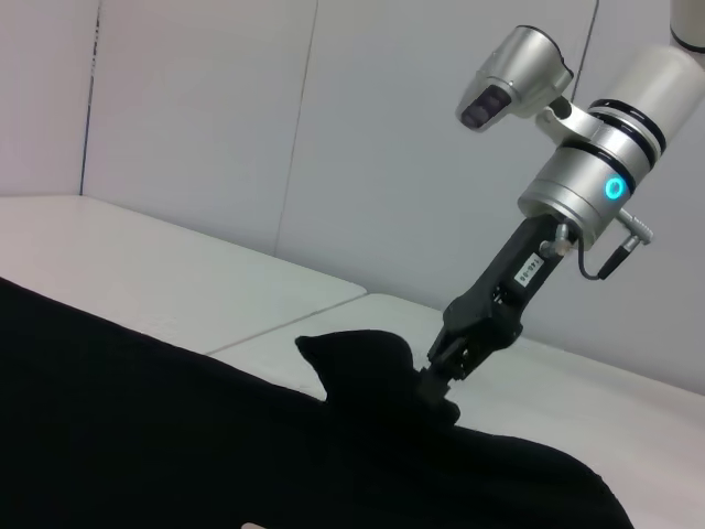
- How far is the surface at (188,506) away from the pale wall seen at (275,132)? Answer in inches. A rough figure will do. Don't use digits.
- twenty-five inches
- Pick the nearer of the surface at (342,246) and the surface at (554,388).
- the surface at (554,388)
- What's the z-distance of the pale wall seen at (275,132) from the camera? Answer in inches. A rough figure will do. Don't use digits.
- thirty-seven inches
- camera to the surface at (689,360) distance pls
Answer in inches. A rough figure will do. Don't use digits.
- thirty inches
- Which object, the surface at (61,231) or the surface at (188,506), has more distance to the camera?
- the surface at (61,231)
